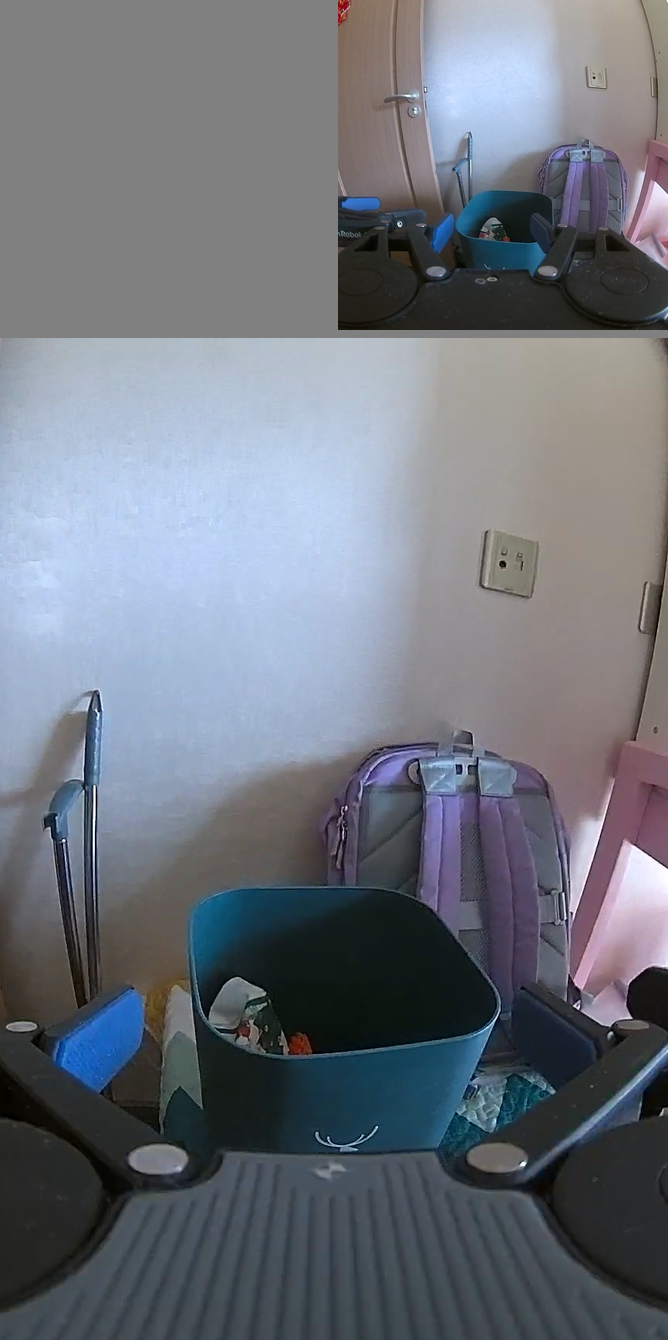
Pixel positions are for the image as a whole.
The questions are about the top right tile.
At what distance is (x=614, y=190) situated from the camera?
22.92 inches

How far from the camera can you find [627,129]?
2.087ft

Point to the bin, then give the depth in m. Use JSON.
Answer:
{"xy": [501, 254], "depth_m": 0.359}

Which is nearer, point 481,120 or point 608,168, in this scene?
point 608,168

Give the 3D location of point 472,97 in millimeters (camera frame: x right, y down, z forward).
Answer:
(-127, -281, 750)

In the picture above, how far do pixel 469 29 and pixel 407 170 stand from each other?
0.69m

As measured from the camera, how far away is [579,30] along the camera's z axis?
0.56m

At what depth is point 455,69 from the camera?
2.362 ft

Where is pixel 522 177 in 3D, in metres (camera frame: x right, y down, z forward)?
(0.083, 0.054, 0.815)

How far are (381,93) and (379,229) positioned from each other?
0.83m

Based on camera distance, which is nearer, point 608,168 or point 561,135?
point 608,168

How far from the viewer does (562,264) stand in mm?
60

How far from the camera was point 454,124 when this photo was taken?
31.73 inches

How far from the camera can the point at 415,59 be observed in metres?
0.62

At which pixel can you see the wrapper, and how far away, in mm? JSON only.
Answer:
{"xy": [494, 229], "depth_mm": 533}

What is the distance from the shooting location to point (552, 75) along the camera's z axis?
65.1cm

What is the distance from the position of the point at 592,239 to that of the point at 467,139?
774 mm

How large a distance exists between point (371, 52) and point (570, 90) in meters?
0.89

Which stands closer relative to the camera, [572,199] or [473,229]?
[473,229]
